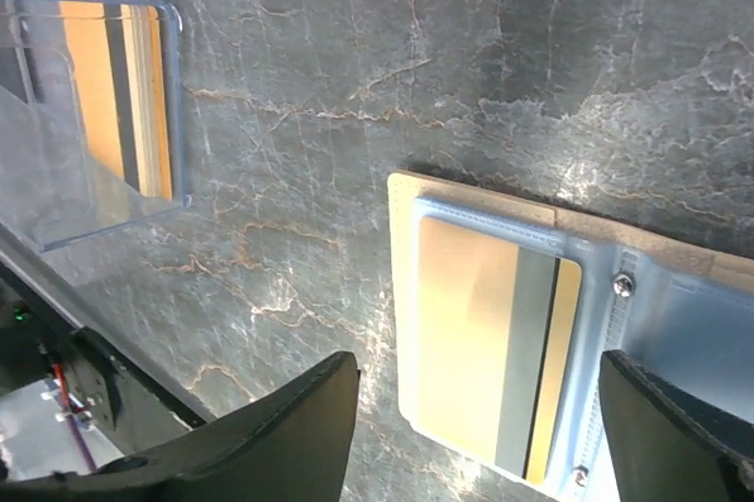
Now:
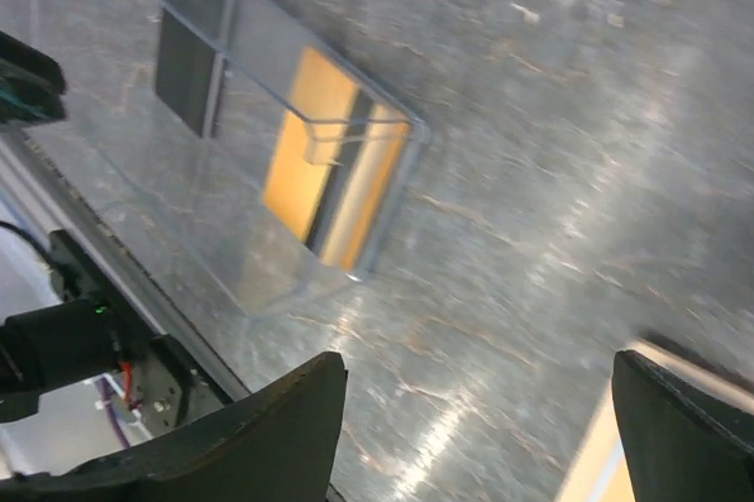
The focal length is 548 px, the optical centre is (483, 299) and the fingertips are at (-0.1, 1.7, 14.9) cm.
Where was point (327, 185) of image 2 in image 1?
[117, 106]
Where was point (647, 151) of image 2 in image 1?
out of view
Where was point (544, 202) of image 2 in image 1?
[287, 51]
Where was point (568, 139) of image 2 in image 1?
out of view
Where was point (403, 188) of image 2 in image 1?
[182, 88]
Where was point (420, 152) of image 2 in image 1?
[181, 41]
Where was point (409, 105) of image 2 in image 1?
out of view
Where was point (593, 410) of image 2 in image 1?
[397, 274]
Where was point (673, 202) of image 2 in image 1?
out of view
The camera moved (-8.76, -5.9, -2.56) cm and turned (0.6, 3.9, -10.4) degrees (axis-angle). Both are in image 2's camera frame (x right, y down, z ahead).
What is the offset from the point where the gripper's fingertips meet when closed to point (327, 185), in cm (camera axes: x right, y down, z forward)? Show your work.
In image 1: (117, 106)
Lens distortion: small
Corrected for the turn = (117, 106) rotated by (-0.6, -3.9, 10.4) degrees = (106, 34)
Shift in x = 106 − 327 = -221 px
Pixels from centre = 106 − 483 = -377 px
Depth = (focal length × move right − pixels from centre × move ahead) / shift = (548 × (-8.76) − (-377) × (-2.56)) / (-221) = (-4800.48 − 965.12) / (-221) = -5765.6 / (-221) = 26.1 cm
Right of the camera = (x − centre x) × depth / focal length = (327 − 483) × 26.1 / 548 = -7.4 cm
Down from the camera = (y − centre y) × depth / focal length = (185 − 299) × 26.1 / 548 = -5.4 cm
From the fingertips = (right, down, depth) − fingertips = (-7.4, -5.4, 26.1) − (-0.1, 1.7, 14.9) = (-7.3, -7.1, 11.2) cm
Between the fingers? no
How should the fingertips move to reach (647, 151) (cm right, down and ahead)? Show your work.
In image 1: out of view, so can't triangulate
Depth ≈ 18.3 cm
Right of the camera = (x − centre x) × depth / focal length = (647 − 483) × 18.3 / 548 = 5.5 cm
Down from the camera = (y − centre y) × depth / focal length = (151 − 299) × 18.3 / 548 = -4.9 cm
From the fingertips = (right, down, depth) − fingertips = (5.5, -4.9, 18.3) − (-0.1, 1.7, 14.9) = (5.6, -6.6, 3.4) cm
Between the fingers? no
